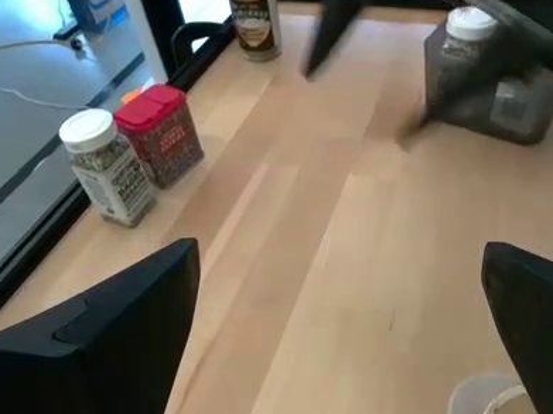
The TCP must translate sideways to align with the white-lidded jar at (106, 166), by 16.6 cm to the left.
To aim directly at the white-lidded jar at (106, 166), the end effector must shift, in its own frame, down.
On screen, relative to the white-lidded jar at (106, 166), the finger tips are lower.
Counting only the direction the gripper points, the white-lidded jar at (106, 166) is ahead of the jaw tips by 27.3 cm.
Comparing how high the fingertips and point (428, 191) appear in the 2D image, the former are lower.
